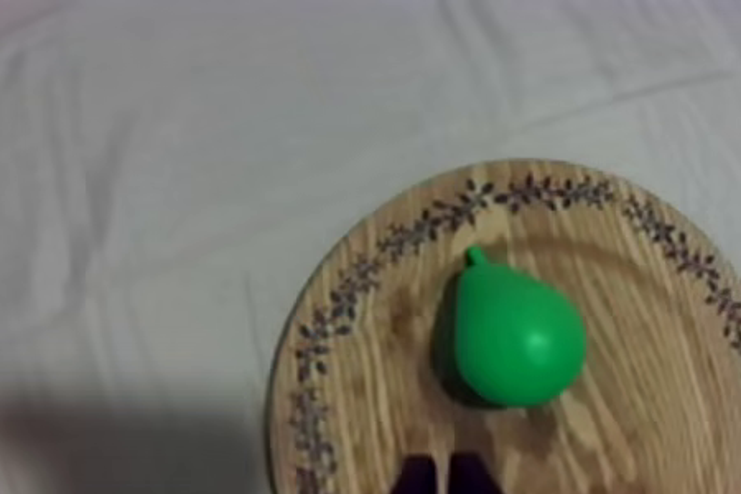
<question>Width of the pear @ x=517, y=318 please.</question>
<answer>about 7 cm</answer>
<question>Find the distance between the wooden board @ x=633, y=466 and the pear @ x=517, y=318.</question>
<answer>about 13 cm</answer>
<question>depth from camera for the wooden board @ x=633, y=466</question>
<answer>about 36 cm</answer>
